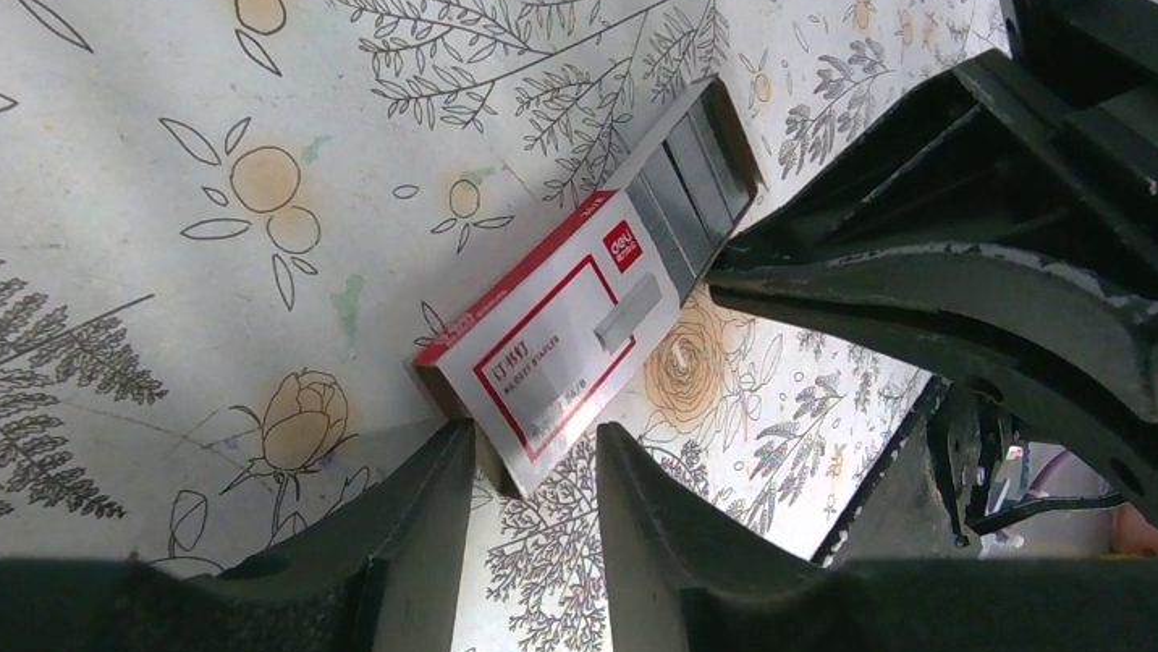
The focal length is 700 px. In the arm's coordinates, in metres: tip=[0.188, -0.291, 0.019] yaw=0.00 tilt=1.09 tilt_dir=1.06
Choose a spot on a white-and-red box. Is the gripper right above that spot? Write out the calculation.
White-and-red box: pixel (534, 358)
Where the gripper would land: (527, 432)
Error right in the picture ≈ 0.002 m
Error up in the picture ≈ 0.016 m
Picture right, in the arm's axes = (cos(yaw), sin(yaw)) = (cos(0.00), sin(0.00)) = (1.000, 0.000)
Picture up, in the arm's axes = (-sin(yaw), cos(yaw)) = (0.000, 1.000)
Move = error right · picture right + error up · picture up = 0.002 · (1.000, 0.000) + 0.016 · (0.000, 1.000) = (0.002, 0.016) m
Target = tip + move = (0.188, -0.291) + (0.002, 0.016) = (0.190, -0.275) m
Length of the move = √(0.002² + 0.016²) = 0.016 m
Lined up (within 0.02 m)? 0.016 < 0.02, so yes
